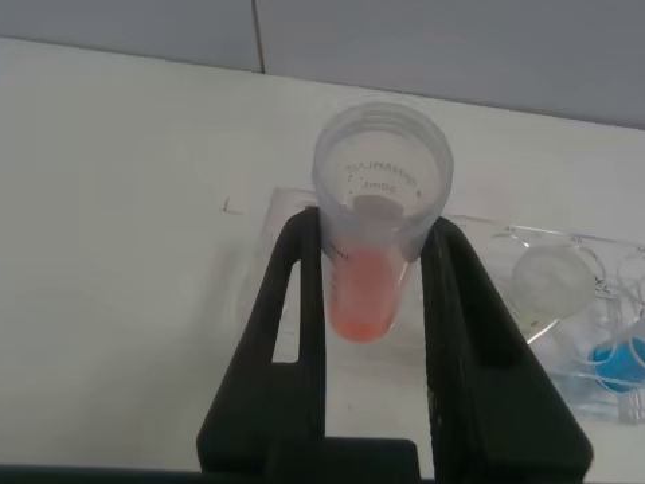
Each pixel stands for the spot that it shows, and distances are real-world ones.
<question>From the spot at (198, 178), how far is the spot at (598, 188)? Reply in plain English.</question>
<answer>Roughly 328 millimeters in a straight line.</answer>
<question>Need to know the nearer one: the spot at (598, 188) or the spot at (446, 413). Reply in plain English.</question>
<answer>The spot at (446, 413) is the nearer one.</answer>
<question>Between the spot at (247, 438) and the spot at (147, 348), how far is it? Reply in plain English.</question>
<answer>It's about 240 millimeters.</answer>
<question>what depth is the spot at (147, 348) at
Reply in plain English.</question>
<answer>283 millimeters.</answer>
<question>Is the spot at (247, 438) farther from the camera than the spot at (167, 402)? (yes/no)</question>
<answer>no</answer>
